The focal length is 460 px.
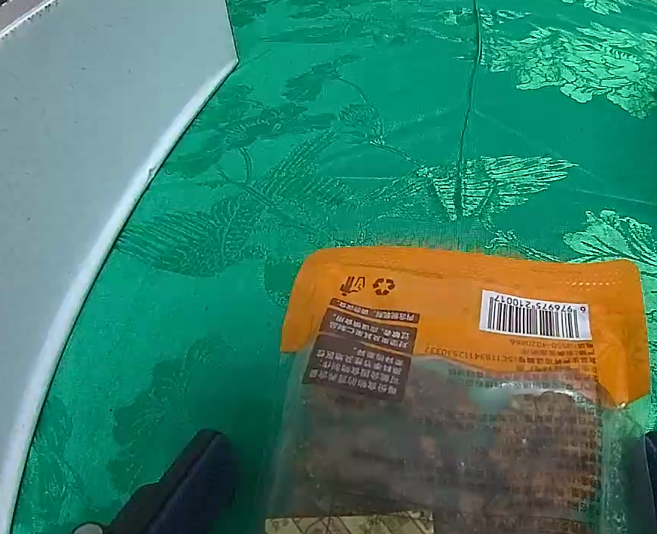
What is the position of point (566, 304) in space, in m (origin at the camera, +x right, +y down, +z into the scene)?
(0.068, 0.010, 0.121)

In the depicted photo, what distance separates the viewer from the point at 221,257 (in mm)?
166

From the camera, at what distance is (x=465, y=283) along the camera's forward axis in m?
0.13

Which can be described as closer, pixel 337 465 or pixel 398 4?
pixel 337 465

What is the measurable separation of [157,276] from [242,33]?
23.9cm

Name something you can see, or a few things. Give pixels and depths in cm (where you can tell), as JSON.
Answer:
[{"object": "orange-topped bag", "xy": [454, 461], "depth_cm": 9.3}, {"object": "grey-white panel", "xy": [9, 161]}]

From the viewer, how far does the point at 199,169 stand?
206mm

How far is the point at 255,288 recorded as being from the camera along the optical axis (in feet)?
0.50

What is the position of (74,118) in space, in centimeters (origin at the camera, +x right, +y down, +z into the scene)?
(-9.8, -5.6, 15.1)

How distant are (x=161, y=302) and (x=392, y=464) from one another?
0.331ft

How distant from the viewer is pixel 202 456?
98mm

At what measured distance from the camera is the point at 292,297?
145 mm

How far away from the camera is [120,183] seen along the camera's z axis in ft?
0.61

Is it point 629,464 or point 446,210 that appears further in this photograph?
point 446,210

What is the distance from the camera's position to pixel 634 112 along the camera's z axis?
0.19 meters

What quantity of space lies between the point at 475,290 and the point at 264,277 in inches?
2.71

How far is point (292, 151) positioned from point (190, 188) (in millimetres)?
47

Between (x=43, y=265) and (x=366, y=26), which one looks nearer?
(x=43, y=265)
